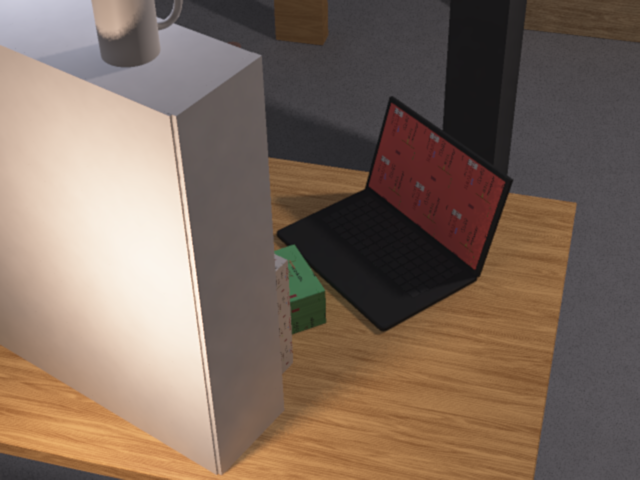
| proximity winner point (516, 41) vs the laptop near (406, 223) | The laptop near (406, 223) |
| proximity winner point (409, 218) vs point (515, 14) | Point (409, 218) |
| proximity winner point (31, 243) vs point (466, 80) | Point (31, 243) |
| proximity winner point (384, 183) vs point (531, 463) | Point (531, 463) |
| point-to-point distance the laptop near (406, 223)–point (531, 463) | 0.56 meters |
